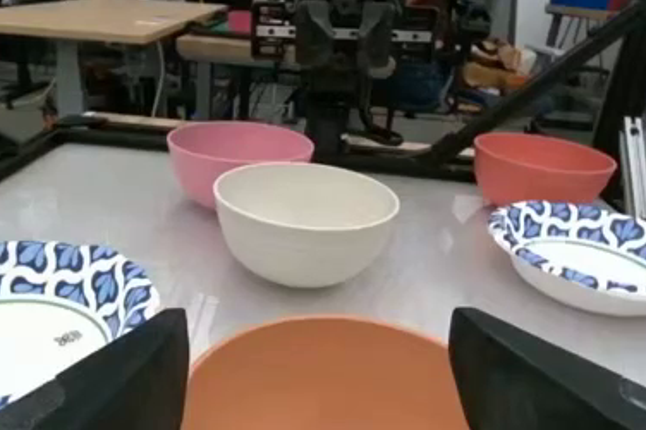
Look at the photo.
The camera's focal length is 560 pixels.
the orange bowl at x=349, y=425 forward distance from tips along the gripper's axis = 5.6 in
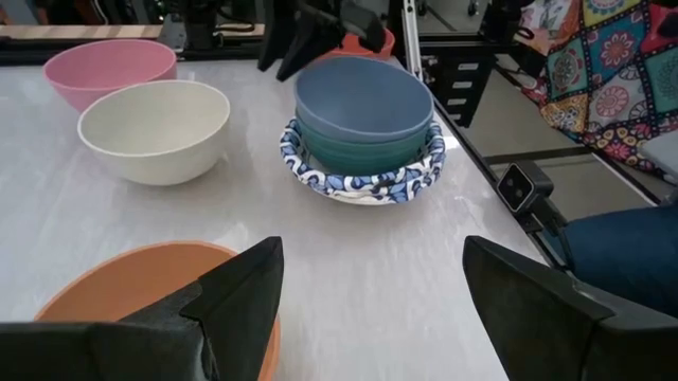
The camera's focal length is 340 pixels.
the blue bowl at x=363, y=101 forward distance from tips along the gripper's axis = 12.7 in
